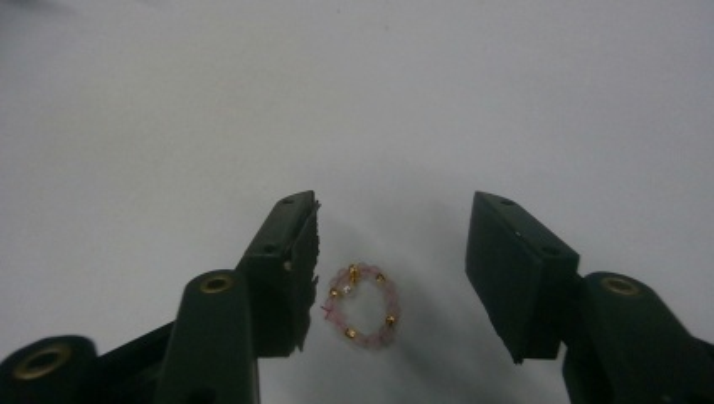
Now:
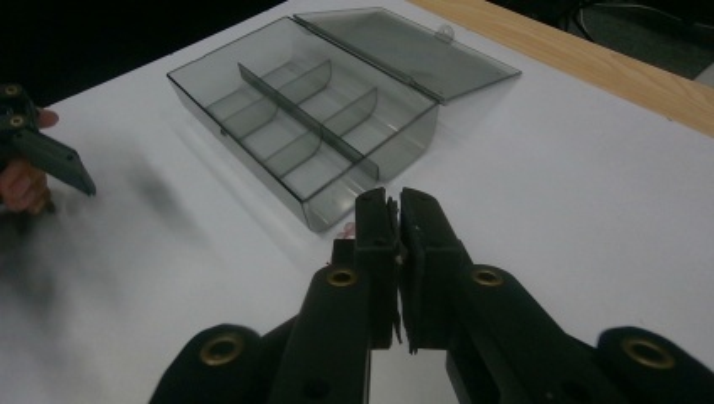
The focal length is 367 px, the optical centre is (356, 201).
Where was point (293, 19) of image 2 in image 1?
out of view
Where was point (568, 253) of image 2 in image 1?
out of view
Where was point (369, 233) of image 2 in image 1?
on the gripper
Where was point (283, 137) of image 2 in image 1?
out of view
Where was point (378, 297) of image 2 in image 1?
on the gripper
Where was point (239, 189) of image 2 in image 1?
out of view
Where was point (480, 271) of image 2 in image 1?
on the gripper
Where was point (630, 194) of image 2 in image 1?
out of view
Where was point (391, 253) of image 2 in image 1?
on the gripper
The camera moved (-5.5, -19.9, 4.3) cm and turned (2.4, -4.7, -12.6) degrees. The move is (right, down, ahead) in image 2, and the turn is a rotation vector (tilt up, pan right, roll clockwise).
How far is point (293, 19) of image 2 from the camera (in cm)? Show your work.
Same point in image 1: out of view, so can't triangulate
Depth ≈ 33.5 cm
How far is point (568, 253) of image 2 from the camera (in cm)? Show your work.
Same point in image 1: out of view, so can't triangulate
Depth ≈ 23.0 cm
